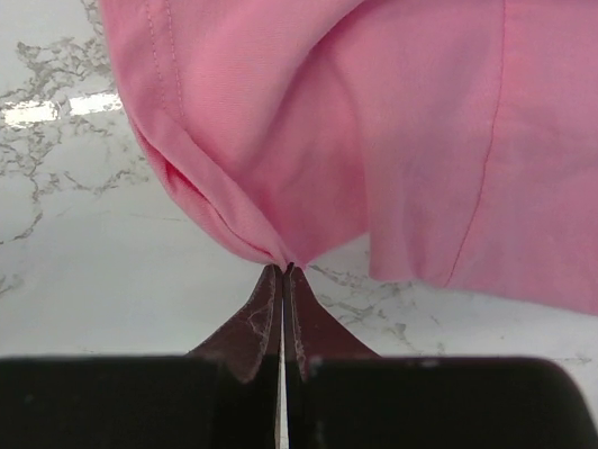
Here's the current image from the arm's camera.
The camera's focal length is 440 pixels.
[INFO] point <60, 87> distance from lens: 15.1 cm
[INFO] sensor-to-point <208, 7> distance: 14.4 cm
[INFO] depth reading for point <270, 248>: 15.9 cm
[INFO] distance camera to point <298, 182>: 17.2 cm
